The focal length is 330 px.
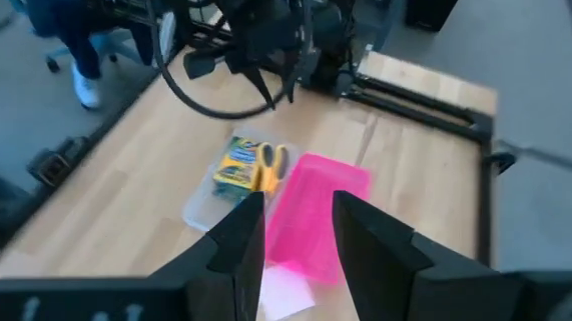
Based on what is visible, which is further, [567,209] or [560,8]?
[560,8]

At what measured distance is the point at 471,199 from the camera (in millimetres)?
640

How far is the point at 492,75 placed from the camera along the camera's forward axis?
222.1 cm

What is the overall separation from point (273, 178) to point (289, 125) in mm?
154

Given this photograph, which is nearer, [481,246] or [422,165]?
[481,246]

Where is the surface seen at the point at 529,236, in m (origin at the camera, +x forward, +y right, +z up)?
(1.624, 1.188, -0.372)

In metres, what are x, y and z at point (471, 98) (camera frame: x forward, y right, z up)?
(0.802, 0.452, 0.152)

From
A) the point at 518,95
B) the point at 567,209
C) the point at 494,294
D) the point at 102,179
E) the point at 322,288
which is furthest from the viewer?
the point at 518,95

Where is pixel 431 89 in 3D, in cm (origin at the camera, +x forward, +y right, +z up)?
(80.3, 35.6, 17.5)

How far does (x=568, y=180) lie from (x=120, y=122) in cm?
226.0

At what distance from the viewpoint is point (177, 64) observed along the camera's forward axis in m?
0.751

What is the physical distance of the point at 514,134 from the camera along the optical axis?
6.362 feet

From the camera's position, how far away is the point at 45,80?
167.7cm

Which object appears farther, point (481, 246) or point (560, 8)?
point (560, 8)

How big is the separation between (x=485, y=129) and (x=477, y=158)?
7.6cm

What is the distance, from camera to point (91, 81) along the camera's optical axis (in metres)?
1.560

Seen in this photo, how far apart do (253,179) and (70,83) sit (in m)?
1.663

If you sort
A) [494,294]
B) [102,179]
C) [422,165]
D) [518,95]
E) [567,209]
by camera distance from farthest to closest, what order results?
[518,95] → [567,209] → [422,165] → [102,179] → [494,294]

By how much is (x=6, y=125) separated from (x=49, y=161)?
138.9 cm

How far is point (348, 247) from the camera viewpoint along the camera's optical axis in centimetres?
9.5

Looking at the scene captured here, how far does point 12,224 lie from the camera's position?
1.643 feet

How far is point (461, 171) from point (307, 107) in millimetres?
346

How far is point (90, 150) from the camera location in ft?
1.961
